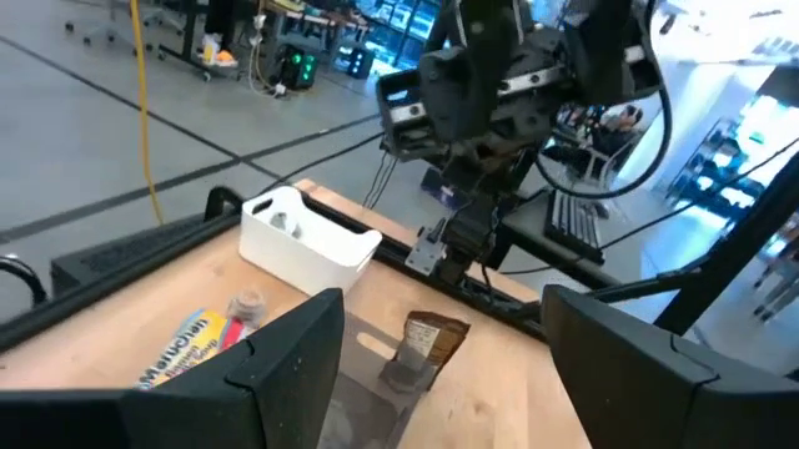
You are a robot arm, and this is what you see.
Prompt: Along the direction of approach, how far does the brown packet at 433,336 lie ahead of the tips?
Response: About 312 millimeters

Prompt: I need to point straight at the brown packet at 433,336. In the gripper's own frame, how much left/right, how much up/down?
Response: 26 millimeters to the right and 228 millimeters down

